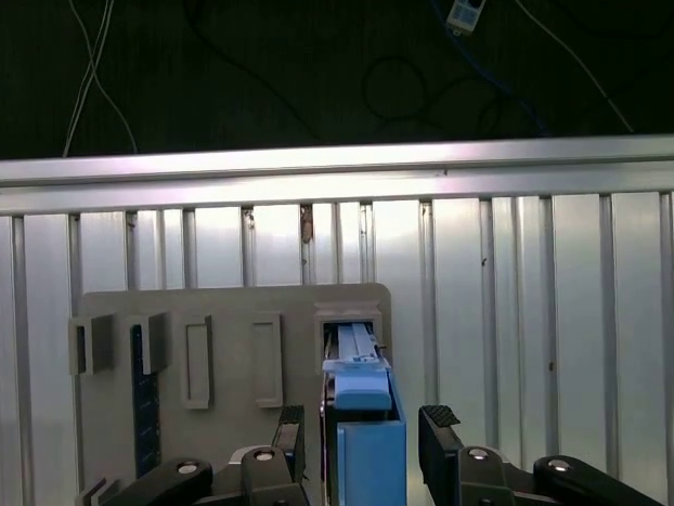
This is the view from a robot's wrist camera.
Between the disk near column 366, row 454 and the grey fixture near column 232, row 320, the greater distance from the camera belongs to the grey fixture.
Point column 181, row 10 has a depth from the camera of 114.3 centimeters.
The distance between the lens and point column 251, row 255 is 29.3 centimeters.
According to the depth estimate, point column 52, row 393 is 29.1 centimeters from the camera.
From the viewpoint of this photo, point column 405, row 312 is 28.8 centimeters away.
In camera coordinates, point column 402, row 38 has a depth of 113.0 centimeters.
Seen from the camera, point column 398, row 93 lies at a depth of 113.4 centimeters.
